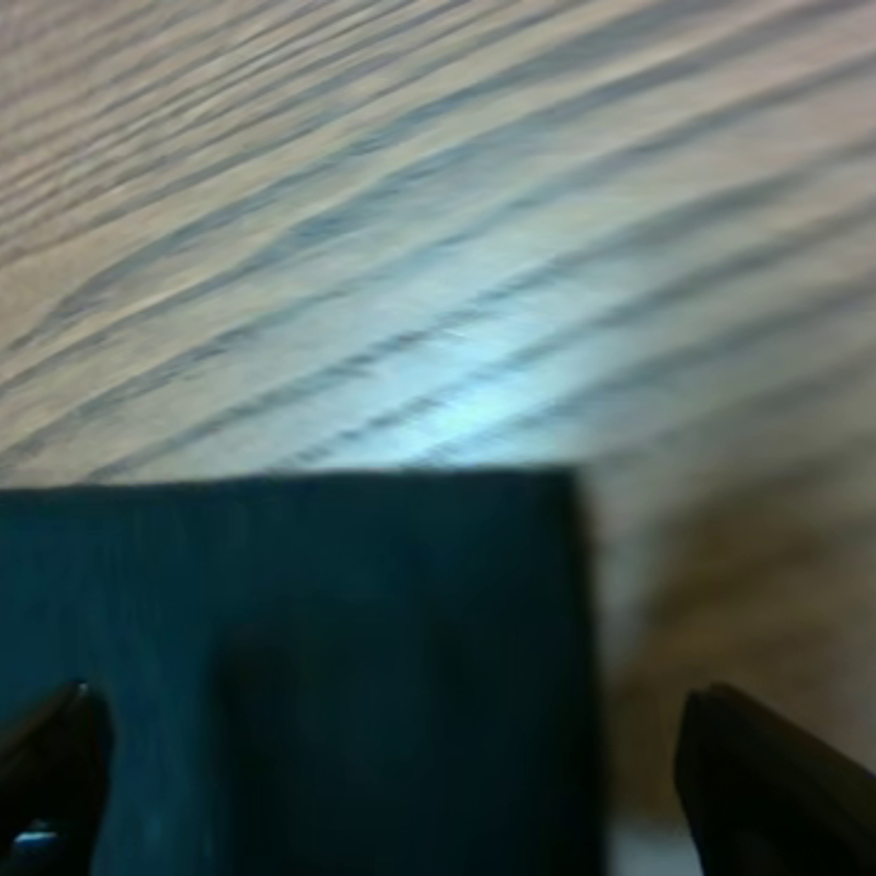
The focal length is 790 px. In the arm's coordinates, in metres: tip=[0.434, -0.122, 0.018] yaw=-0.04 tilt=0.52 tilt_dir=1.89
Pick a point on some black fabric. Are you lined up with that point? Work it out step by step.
Black fabric: pixel (319, 629)
Where the gripper would land: (420, 681)
Gap right in the picture ≈ -0.016 m
Gap up in the picture ≈ 0.006 m
Picture right, in the arm's axes = (cos(yaw), sin(yaw)) = (cos(-0.04), sin(-0.04)) = (0.999, -0.040)
Picture up, in the arm's axes = (-sin(yaw), cos(yaw)) = (0.040, 0.999)
Move = gap right × picture right + gap up × picture up = -0.016 × (0.999, -0.040) + 0.006 × (0.040, 0.999) = (-0.016, 0.007) m
Target = tip + move = (0.434, -0.122) + (-0.016, 0.007) = (0.418, -0.115) m
Length of the move = √((-0.016)² + 0.007²) = 0.017 m
Lined up (within 0.02 m)? 0.017 < 0.02, so yes
